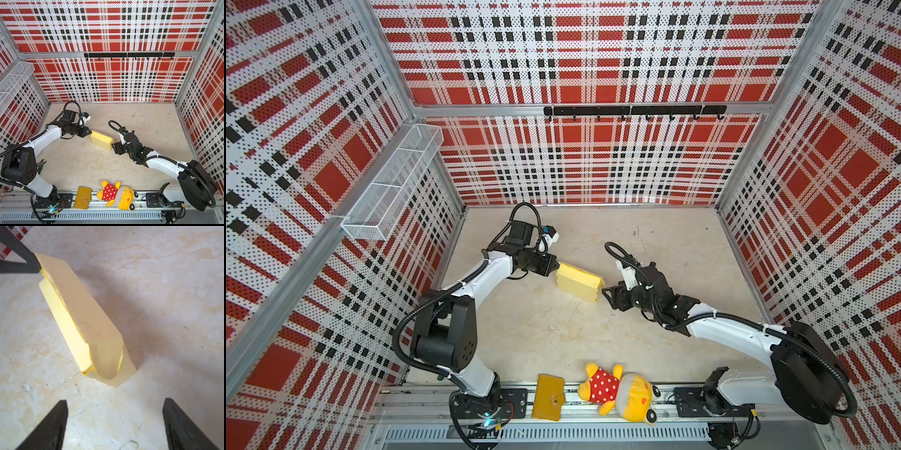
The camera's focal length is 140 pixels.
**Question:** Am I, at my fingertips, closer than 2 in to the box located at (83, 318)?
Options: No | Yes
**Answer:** No

